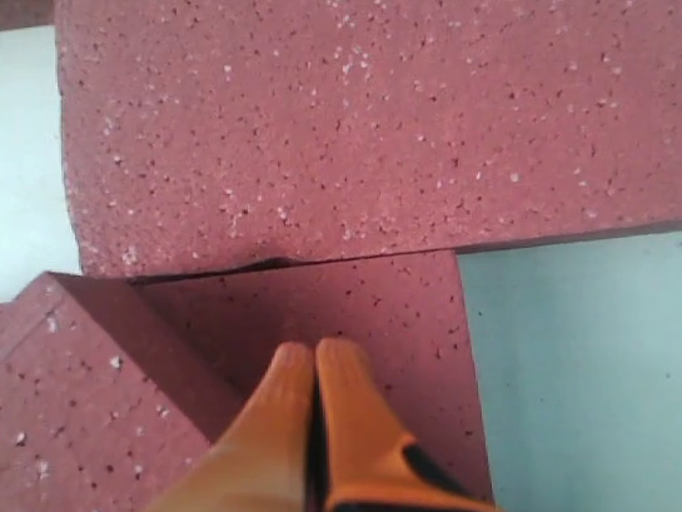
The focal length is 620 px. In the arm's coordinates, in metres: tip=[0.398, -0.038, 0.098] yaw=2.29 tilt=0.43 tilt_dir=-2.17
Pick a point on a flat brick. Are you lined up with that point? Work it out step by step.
Flat brick: at (348, 307)
Going straight down, the gripper lands at: (340, 340)
Offset right in the image ~ 0.002 m
Offset up in the image ~ 0.010 m
Image right, in the arm's axes = (cos(yaw), sin(yaw)) = (cos(2.29), sin(2.29)) = (-0.659, 0.752)
Image up, in the arm's axes = (-sin(yaw), cos(yaw)) = (-0.752, -0.659)
Move = offset right * image right + offset up * image up = 0.002 * (-0.659, 0.752) + 0.010 * (-0.752, -0.659) = (-0.009, -0.005) m
New position = tip + move = (0.398, -0.038) + (-0.009, -0.005) = (0.389, -0.043) m
Length of the move = sqrt((-0.009)**2 + (-0.005)**2) = 0.010 m
Lined up (within 0.02 m)? 0.010 < 0.02, so yes
